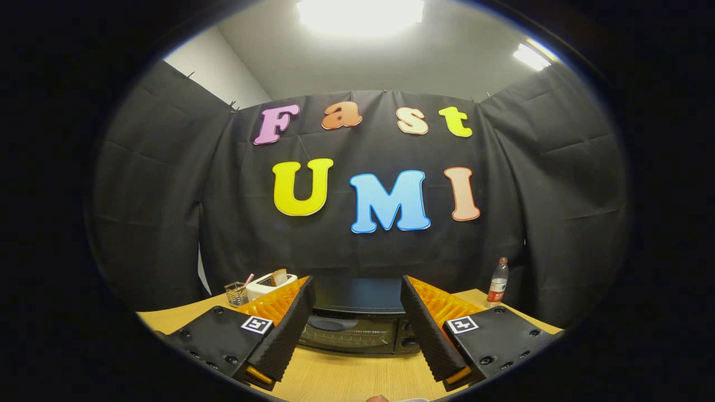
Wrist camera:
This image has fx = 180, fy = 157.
whats closer to the camera the white toaster at [267, 286] or the toaster oven at [357, 329]

the toaster oven

Depth-wise, how much farther is the surface at [434, 146] than the surface at [344, 273]?

14.5 cm

Is the surface at [348, 276] in excess of 30 cm from the lens?

yes

Check whether the surface at [442, 180] lies at a greater depth than the surface at [281, 302].

yes

Estimate depth: the surface at [495, 114].

81.9 cm

How much distance separates the camera from the surface at [413, 254]?

75.5 cm

